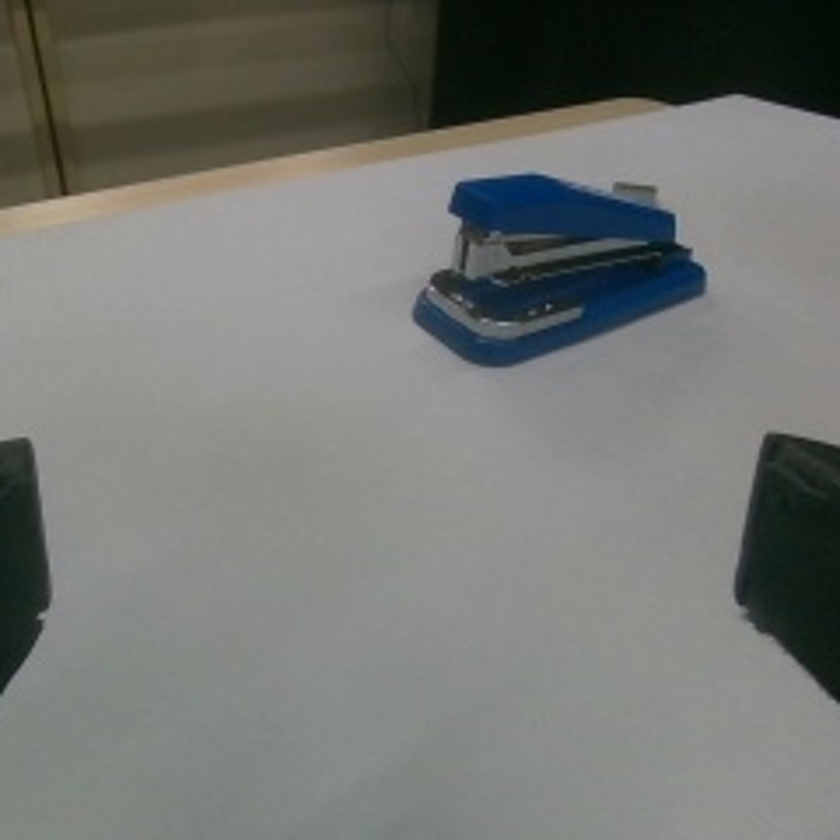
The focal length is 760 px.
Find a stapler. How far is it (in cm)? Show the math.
Pixel: (558, 267)
Edge pixels: (416, 298), (667, 210)
Size in pixels = √((667 − 416)² + (298 − 210)²) = 266 px
True size ≈ 11.4 cm
Distance from the camera = focal length × true size ÷ size in pixels = 760 × 11.4 ÷ 266 = 32.6 cm
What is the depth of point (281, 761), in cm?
16.7
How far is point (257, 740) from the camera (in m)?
0.17
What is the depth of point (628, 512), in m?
0.23
